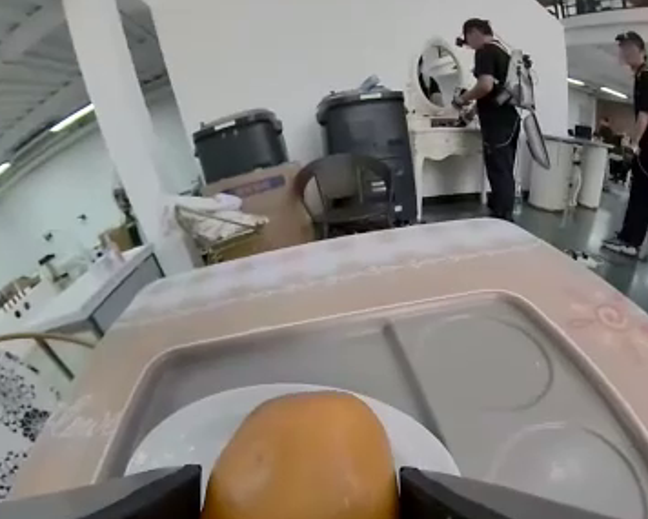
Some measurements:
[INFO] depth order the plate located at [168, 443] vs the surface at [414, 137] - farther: The surface at [414, 137]
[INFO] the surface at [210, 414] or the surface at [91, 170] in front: The surface at [210, 414]
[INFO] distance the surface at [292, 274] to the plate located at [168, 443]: 9.8 inches
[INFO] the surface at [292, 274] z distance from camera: 13.5 inches
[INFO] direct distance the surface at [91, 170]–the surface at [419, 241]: 223.7 inches
